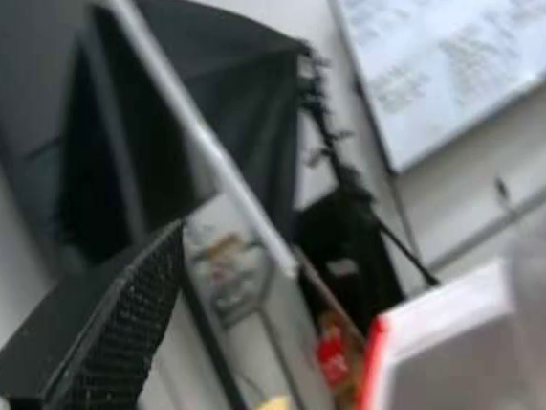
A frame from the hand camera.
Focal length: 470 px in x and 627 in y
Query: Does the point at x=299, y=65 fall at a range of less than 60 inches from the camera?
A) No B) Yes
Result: B)
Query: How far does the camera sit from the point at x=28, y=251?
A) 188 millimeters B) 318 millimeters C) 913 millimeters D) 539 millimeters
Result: C)
